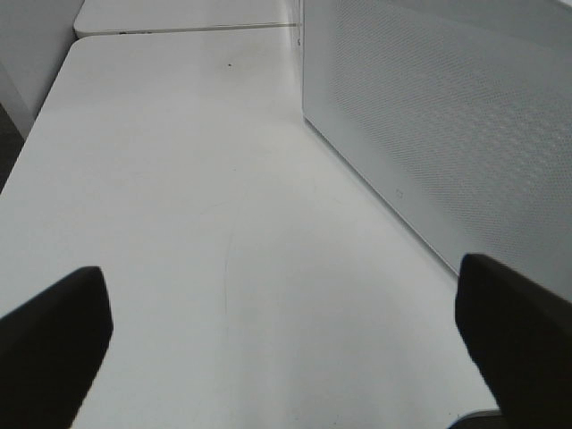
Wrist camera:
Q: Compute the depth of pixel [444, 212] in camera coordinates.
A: approx. 36.9 cm
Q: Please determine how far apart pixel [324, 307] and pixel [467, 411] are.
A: approx. 13.0 cm
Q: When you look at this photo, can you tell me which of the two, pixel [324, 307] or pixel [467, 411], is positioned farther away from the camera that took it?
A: pixel [324, 307]
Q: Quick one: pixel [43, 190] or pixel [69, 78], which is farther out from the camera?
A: pixel [69, 78]
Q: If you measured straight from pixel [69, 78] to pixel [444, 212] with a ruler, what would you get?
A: approx. 53.4 cm
